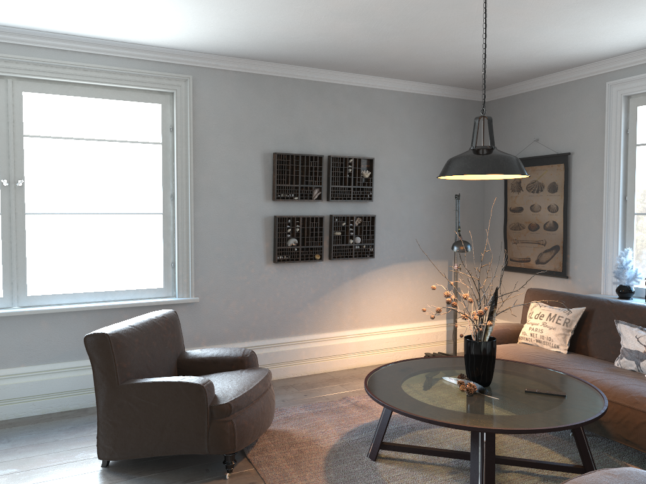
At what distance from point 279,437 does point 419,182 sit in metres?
3.00

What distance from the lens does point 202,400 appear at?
3.02 m

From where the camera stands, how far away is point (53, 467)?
3.22 metres

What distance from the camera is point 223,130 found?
4.64 m

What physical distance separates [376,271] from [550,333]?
1726 millimetres

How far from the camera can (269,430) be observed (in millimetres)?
3703

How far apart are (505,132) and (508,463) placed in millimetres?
3609

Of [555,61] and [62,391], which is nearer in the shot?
[62,391]

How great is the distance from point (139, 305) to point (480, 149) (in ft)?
9.18

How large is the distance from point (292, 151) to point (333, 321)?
160 centimetres

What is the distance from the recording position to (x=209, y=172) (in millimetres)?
4602

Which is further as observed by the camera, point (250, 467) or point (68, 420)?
point (68, 420)

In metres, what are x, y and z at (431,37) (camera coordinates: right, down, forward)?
(0.79, -1.46, 4.06)

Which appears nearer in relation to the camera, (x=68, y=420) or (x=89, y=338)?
(x=89, y=338)

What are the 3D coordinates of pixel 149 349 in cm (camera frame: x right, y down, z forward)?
(-107, 68, 343)

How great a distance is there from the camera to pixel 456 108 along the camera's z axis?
5.78 m

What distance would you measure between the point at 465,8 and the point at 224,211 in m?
2.41

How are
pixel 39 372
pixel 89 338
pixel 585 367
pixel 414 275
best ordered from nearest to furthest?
pixel 89 338
pixel 585 367
pixel 39 372
pixel 414 275

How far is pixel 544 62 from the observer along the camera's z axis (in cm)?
473

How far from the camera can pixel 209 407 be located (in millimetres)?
3032

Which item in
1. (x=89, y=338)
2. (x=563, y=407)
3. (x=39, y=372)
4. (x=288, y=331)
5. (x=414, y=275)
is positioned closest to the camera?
(x=563, y=407)

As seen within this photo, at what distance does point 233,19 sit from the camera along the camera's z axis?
145 inches

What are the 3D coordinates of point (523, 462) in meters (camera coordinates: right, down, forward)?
(1.11, 1.24, 3.10)
